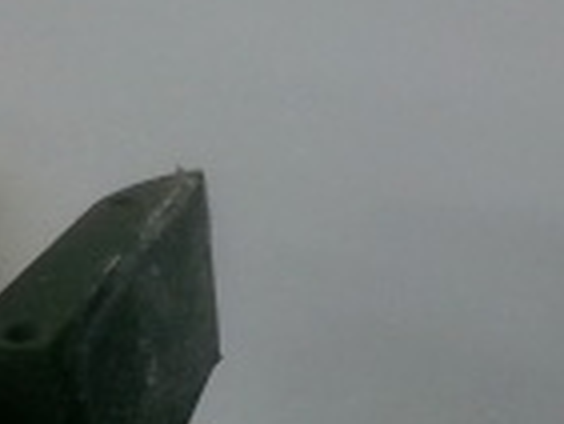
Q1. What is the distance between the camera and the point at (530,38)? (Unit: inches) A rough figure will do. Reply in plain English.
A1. Maybe 8 inches.

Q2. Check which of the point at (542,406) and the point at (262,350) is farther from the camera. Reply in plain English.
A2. The point at (262,350) sits farther back.

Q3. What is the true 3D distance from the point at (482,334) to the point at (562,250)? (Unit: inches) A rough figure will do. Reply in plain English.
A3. Estimated: 1 inch.

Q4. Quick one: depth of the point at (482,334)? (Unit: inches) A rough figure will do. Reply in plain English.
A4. The camera is 6 inches from the point at (482,334).

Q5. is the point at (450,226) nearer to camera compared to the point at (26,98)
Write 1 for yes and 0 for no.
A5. 1

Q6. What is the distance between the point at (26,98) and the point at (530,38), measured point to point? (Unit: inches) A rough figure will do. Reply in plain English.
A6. Looks like 5 inches.

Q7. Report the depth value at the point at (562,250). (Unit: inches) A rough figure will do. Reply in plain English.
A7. 6 inches or so.

